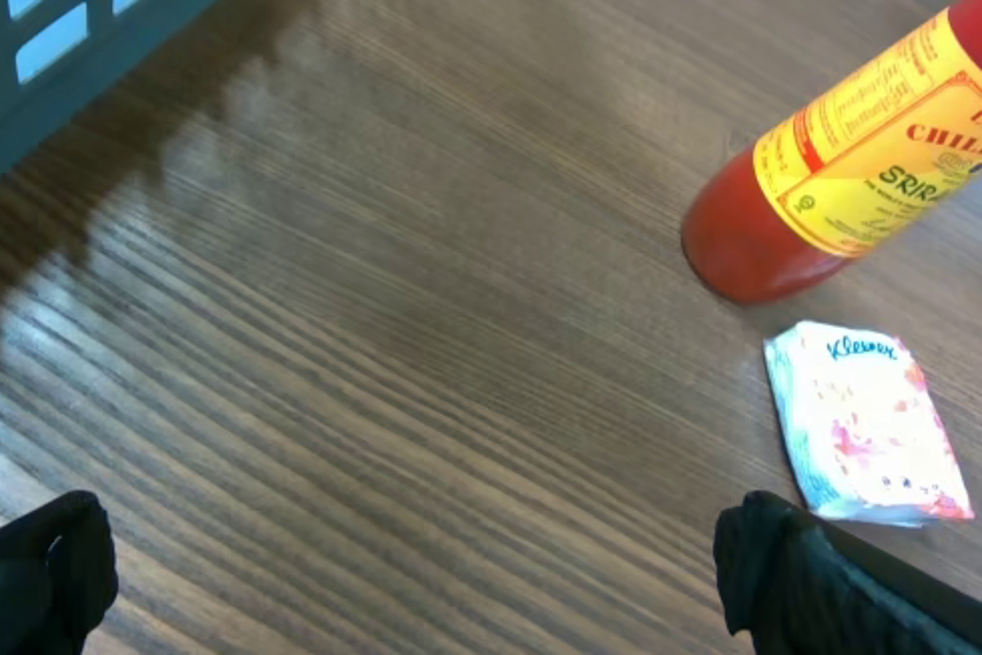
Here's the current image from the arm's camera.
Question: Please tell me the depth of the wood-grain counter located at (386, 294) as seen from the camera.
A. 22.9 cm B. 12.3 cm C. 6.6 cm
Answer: A.

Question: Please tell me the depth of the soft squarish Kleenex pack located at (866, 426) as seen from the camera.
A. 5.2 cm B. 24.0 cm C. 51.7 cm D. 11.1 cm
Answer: B.

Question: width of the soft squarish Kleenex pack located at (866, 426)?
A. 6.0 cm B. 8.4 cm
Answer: A.

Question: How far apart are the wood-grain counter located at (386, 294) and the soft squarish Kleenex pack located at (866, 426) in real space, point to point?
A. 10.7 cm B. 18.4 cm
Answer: B.

